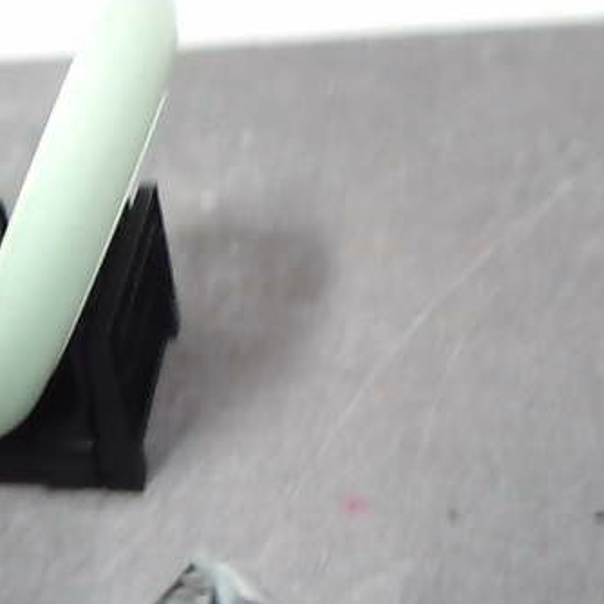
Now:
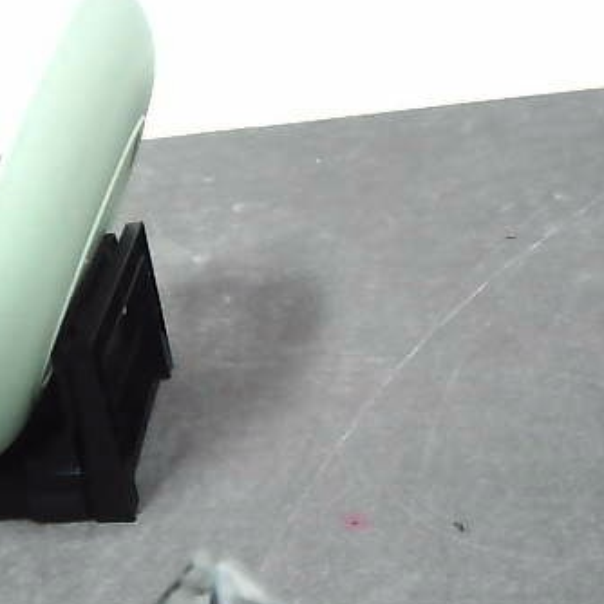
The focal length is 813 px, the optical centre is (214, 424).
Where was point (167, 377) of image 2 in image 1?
[174, 337]
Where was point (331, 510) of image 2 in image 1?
[332, 491]
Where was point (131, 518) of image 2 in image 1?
[140, 488]
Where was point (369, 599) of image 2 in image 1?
[365, 585]
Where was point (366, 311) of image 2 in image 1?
[373, 272]
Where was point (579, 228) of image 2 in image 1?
[592, 187]
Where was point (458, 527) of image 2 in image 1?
[451, 514]
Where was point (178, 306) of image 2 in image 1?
[185, 252]
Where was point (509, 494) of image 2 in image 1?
[501, 483]
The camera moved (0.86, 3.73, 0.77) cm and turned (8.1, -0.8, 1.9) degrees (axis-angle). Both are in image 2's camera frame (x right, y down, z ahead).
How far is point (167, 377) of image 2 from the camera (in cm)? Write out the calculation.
Match in image 1: (174, 337)
Lens distortion: small
Without the rotation = (174, 337) rotated by (-8.1, 0.8, -1.9) degrees = (185, 453)
Shift in y = 453 − 377 = 76 px
Pixels from centre = 453 − 424 = 29 px
Depth = (focal length × move down − pixels from centre × move ahead) / shift = (813 × 3.73 − 29 × 0.77) / 76 = (3032.49 − 22.33) / 76 = 3010.16 / 76 = 39.6 cm
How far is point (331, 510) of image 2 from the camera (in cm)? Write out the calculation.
Match in image 1: (332, 491)
Lens distortion: small
Without the rotation = (332, 491) rotated by (-8.1, 0.8, -1.9) degrees = (350, 605)
Shift in y = 605 − 510 = 95 px
Pixels from centre = 605 − 424 = 181 px
Depth = (focal length × move down − pixels from centre × move ahead) / shift = (813 × 3.73 − 181 × 0.77) / 95 = (3032.49 − 139.37) / 95 = 2893.12 / 95 = 30.5 cm
